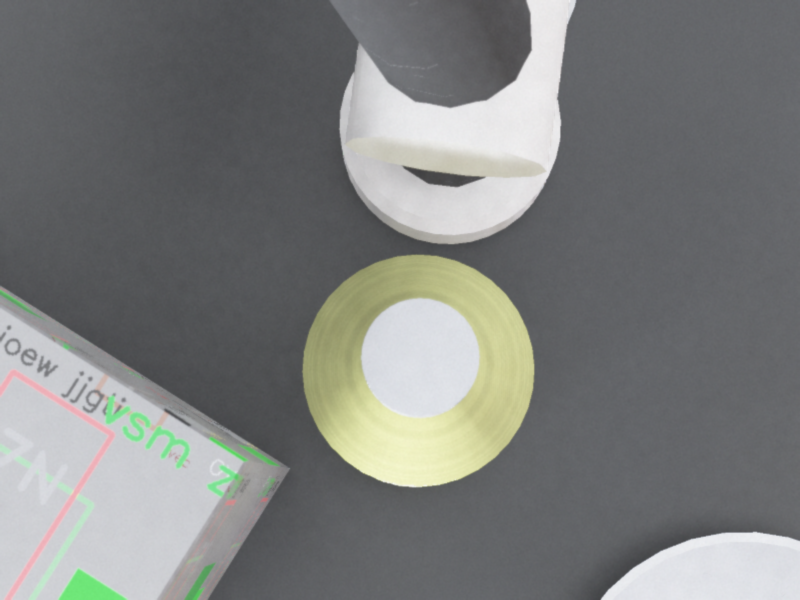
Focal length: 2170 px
(1) Camera-wise, the bottle located at 418,370 or the surface at 492,179, which is closer?
Solution: The nearer one is the bottle located at 418,370.
(2) Let me know the depth of the surface at 253,481. Measure in centimetres.
Solution: Its depth is about 60.4 cm.
(3) For the surface at 403,411 and the surface at 301,311, whose distance to the camera is larger?
Solution: I'd go with the surface at 301,311.
(4) Give the depth of the surface at 221,418 relative to the camera. Measure in centimetres.
Solution: Its depth is about 74.6 cm.
(5) Now find how far the bottle located at 418,370 is from the surface at 253,481. Measure in centimetres.
Solution: roughly 7.6 cm
(6) Could you estimate how far the surface at 489,131 is from the camera, in centimetres?
Solution: 57.2 cm, roughly.
(7) Estimate the camera's range to the surface at 416,69. Measure in centimetres.
Solution: Roughly 52.6 cm from the viewpoint.
(8) How far are the surface at 301,311 and the surface at 416,69 from each other, in centimetres?
Solution: Straight line: 23.5 cm.
